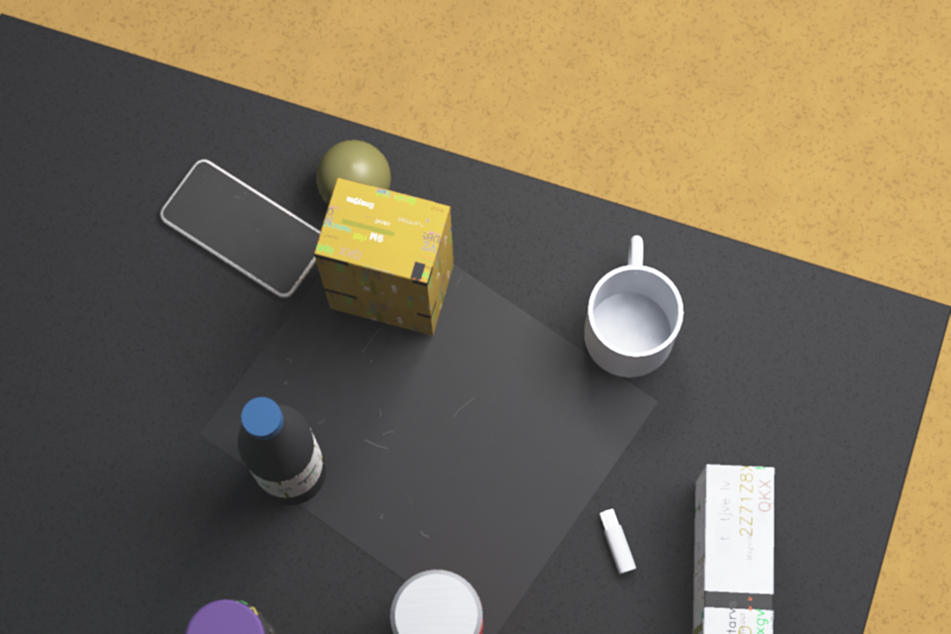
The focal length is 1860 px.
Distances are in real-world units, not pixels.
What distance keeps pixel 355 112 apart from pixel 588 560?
4.130 ft

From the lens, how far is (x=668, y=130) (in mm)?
2720

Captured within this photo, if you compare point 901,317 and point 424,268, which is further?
point 901,317

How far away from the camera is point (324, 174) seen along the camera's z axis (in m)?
1.647

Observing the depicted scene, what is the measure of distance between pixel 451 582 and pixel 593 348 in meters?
0.259

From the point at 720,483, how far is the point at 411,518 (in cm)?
27.3

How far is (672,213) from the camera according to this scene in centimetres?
268.7

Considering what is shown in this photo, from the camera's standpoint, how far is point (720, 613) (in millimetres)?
1517

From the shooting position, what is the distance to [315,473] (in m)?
1.568

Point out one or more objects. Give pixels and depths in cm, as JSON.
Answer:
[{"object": "plug", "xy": [617, 543], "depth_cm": 160.4}, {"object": "box", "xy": [385, 256], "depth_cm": 150.9}]

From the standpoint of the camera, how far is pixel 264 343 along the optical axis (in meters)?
1.666

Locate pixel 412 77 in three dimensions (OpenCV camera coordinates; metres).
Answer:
(-0.093, -0.353, 2.744)

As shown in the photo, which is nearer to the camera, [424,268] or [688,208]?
[424,268]

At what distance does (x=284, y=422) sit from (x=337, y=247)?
0.159m

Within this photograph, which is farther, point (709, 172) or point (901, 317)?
point (709, 172)

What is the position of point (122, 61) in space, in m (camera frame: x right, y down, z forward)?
(-0.330, -0.238, 1.737)

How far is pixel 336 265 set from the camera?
1.527 meters

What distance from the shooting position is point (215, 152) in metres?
1.713
